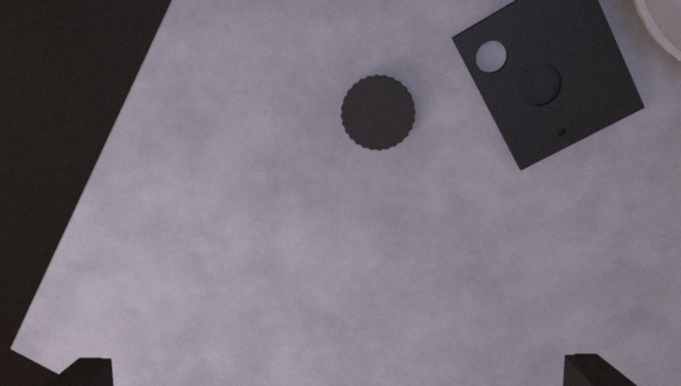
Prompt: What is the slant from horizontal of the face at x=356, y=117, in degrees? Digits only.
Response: 0

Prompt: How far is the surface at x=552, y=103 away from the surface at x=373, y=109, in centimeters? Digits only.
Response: 14

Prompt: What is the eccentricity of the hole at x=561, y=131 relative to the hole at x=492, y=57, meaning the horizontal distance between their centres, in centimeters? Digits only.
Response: 8

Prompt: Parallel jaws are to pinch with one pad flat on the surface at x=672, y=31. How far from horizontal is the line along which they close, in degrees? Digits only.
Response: 39

